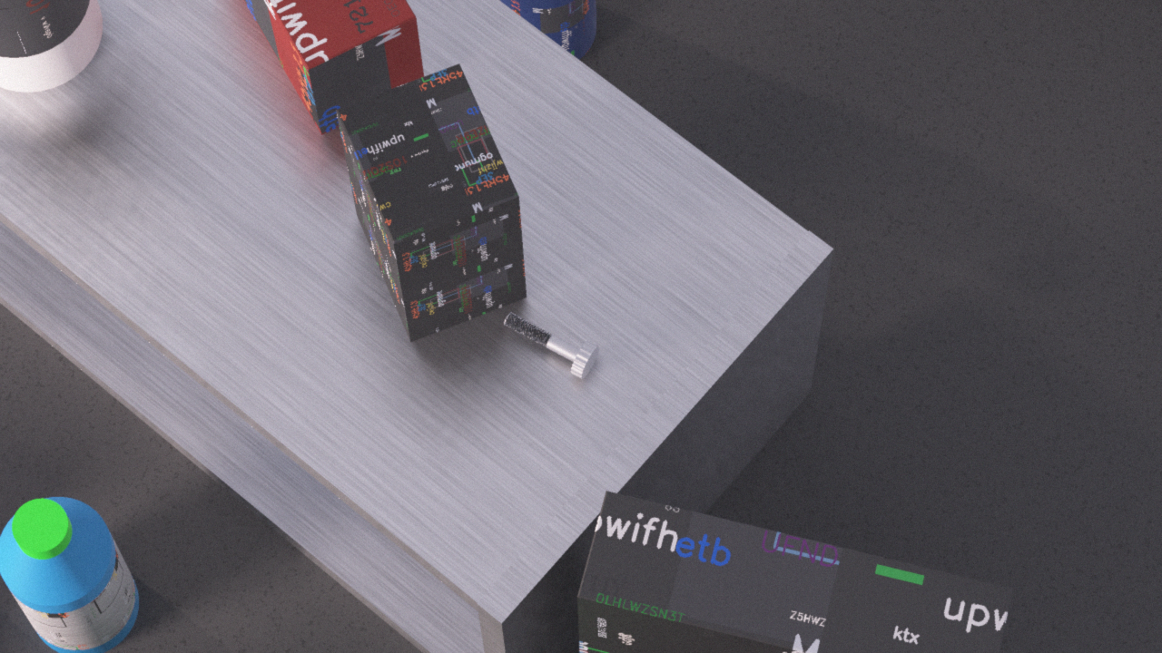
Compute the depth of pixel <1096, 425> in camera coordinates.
1.8 metres

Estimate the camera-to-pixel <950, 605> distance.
1.4 metres

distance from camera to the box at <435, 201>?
1.5 metres

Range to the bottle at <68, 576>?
1.6 metres

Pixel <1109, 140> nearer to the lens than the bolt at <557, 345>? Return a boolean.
false

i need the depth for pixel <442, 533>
1.5 metres

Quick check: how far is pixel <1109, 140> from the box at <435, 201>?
0.5 metres

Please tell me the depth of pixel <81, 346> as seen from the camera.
1.8 metres

